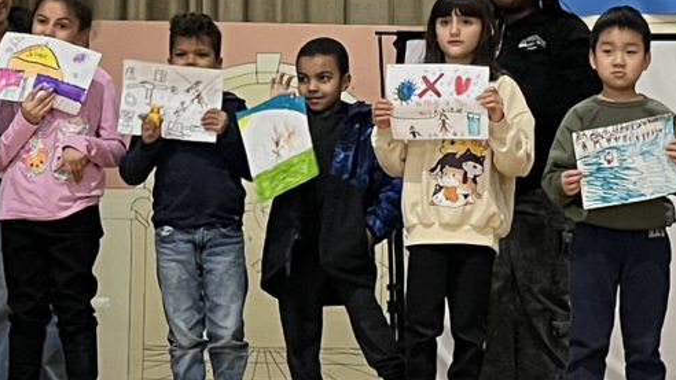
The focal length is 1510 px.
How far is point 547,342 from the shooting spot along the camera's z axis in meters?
4.81

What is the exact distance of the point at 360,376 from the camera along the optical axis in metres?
6.50

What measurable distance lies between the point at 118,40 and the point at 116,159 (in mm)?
1939

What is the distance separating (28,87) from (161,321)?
198 centimetres

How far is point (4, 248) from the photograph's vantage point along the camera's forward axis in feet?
15.6

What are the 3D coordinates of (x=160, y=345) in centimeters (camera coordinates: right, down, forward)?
(-75, 66, 649)

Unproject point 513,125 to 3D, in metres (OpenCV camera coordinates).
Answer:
(0.54, -0.20, 4.59)

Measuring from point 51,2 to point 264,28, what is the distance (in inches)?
70.7

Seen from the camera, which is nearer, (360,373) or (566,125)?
(566,125)

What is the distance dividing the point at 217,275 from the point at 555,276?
108cm

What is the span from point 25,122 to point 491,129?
146cm

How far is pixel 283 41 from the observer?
6.60m

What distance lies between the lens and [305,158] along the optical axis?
15.3ft

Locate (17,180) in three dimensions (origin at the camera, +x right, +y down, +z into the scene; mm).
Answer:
(-995, -31, 4761)

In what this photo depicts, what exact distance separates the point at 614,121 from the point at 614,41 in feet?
0.81

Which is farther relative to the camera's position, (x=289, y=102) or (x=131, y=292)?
(x=131, y=292)

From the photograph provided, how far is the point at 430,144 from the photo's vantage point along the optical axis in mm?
4649

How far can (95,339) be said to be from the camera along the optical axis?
187 inches

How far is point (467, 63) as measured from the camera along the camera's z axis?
4680mm

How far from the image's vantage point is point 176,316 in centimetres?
478
